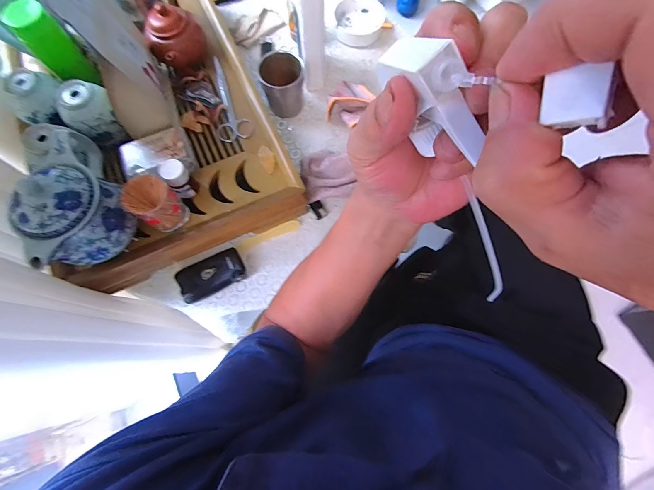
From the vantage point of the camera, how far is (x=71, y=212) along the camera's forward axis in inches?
12.46

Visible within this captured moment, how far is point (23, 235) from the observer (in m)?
0.315

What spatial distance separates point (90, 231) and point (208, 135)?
0.662 feet

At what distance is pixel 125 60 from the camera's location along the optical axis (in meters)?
0.350

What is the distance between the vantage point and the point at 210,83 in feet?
1.547

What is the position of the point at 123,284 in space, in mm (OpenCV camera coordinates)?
(-273, 53, 420)

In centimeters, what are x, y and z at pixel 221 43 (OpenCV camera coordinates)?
(-16.2, -31.0, 49.7)

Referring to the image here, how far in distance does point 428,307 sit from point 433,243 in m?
0.184

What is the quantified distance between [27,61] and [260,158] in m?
0.411

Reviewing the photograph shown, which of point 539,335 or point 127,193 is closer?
point 127,193

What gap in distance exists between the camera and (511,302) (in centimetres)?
49.5

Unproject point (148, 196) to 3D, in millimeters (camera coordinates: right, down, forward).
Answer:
(-204, -55, 362)

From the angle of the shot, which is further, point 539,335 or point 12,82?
point 539,335

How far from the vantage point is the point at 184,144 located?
15.99 inches

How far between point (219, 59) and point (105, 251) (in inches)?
13.16

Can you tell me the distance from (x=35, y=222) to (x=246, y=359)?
0.248 m

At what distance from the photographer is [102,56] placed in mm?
309

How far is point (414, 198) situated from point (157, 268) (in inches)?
14.34

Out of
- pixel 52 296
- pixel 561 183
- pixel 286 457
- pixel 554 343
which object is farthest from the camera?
pixel 554 343

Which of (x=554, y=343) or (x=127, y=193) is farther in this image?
(x=554, y=343)

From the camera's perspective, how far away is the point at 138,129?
40.9 centimetres

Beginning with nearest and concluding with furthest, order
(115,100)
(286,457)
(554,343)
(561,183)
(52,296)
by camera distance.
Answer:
(561,183), (286,457), (52,296), (115,100), (554,343)

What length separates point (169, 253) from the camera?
408 mm
